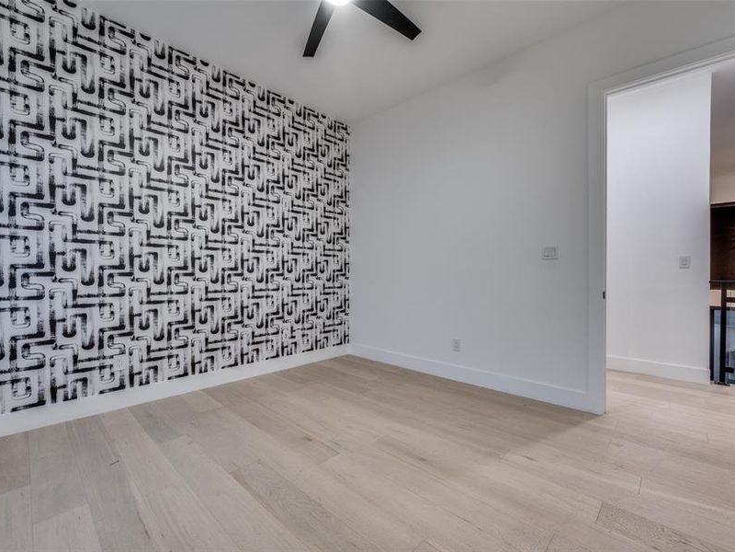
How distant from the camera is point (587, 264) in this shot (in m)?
2.52

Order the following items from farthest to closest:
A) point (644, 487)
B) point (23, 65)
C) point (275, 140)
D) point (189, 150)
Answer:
point (275, 140)
point (189, 150)
point (23, 65)
point (644, 487)

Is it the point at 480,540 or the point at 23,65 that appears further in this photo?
the point at 23,65

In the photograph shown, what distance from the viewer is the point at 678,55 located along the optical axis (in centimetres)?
221

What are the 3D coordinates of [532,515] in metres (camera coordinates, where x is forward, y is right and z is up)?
(1.41, 0.65, -0.95)

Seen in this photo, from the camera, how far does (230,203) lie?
300 cm

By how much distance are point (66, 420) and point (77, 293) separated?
2.71ft

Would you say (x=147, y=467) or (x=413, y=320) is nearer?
(x=147, y=467)

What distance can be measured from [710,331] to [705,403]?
91 cm

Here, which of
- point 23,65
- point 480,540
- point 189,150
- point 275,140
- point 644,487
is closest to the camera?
point 480,540

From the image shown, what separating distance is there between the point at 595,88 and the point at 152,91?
323 cm

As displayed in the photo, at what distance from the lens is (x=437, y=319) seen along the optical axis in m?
3.36

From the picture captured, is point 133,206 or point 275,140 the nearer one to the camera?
point 133,206

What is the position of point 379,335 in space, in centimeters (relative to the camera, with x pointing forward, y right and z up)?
(387, 13, -67)

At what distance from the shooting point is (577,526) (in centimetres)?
135

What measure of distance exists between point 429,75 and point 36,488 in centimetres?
383

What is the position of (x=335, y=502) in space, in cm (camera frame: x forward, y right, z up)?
(145, -14, -96)

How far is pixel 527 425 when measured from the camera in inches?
88.5

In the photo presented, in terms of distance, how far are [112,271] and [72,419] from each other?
995 millimetres

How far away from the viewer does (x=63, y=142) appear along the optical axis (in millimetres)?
2132

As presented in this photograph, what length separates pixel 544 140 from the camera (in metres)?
2.72

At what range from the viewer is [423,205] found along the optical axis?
137 inches

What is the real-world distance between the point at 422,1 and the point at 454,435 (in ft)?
8.98
